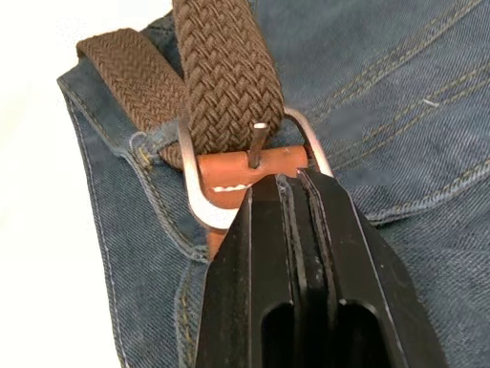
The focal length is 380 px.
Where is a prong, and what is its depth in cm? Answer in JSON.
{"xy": [254, 142], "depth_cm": 10.1}
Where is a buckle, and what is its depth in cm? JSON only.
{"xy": [194, 204], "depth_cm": 9.5}
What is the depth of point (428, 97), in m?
0.145
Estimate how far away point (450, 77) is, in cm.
14.9
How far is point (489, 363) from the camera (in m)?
0.079
